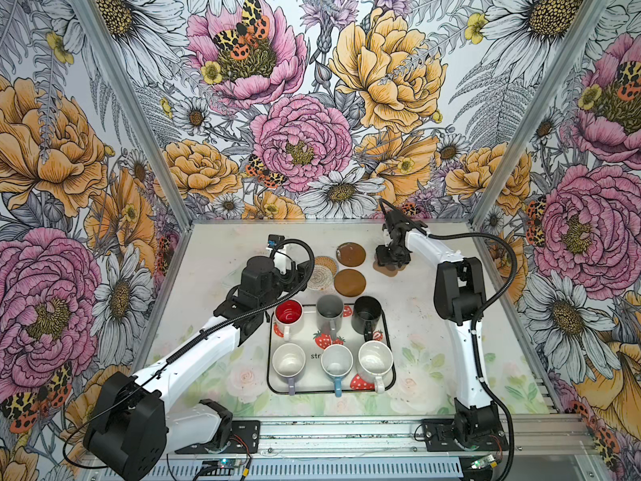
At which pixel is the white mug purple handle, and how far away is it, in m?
(289, 360), 0.866 m
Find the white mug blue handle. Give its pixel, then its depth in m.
(337, 362), 0.865 m
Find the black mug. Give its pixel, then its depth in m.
(366, 313), 0.948 m
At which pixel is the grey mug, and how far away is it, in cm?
(329, 309), 91.0 cm
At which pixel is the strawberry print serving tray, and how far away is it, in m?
(312, 361), 0.878 m
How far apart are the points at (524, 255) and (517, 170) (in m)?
0.292
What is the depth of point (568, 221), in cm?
82.8
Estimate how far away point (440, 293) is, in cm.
67.2
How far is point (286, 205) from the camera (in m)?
1.232
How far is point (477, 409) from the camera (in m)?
0.653
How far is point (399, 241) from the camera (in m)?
0.868
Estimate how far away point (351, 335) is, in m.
0.931
